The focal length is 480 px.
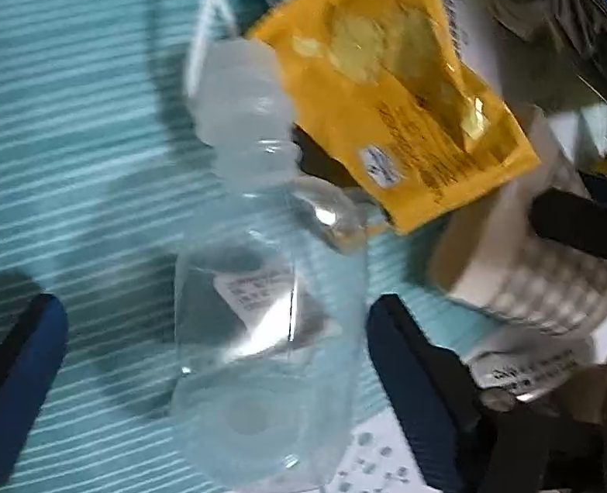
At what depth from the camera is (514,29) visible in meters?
0.222

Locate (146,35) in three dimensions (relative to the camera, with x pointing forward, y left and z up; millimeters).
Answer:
(131, 47, 65)

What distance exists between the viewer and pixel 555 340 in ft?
0.812

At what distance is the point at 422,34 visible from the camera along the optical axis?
136mm

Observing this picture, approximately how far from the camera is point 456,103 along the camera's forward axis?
0.451 feet

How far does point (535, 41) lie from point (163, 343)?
24.3cm

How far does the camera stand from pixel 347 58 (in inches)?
5.54

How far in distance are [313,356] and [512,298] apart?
102mm

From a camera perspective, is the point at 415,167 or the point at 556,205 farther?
the point at 556,205

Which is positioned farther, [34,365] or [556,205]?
[556,205]

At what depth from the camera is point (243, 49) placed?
5.08 inches

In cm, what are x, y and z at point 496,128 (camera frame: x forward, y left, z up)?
(14.0, -6.2, 3.5)

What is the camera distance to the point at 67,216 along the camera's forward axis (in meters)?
0.123

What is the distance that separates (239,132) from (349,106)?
0.117 feet

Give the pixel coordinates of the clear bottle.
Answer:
(260,351)

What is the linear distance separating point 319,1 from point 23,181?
10.4cm

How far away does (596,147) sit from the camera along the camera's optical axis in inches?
10.93

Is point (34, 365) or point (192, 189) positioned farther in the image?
point (192, 189)
